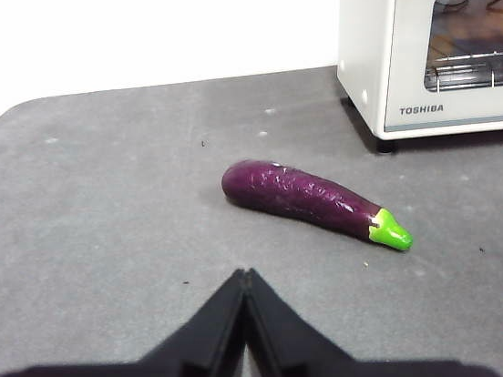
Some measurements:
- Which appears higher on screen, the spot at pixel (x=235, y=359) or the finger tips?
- the finger tips
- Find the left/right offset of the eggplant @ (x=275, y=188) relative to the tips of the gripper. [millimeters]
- 25 millimeters to the right
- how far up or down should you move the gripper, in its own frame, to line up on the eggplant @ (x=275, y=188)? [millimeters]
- 43 millimeters down
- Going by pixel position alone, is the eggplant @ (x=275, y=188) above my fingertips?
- yes
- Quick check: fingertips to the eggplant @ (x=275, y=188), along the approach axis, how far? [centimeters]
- 22.5 centimeters
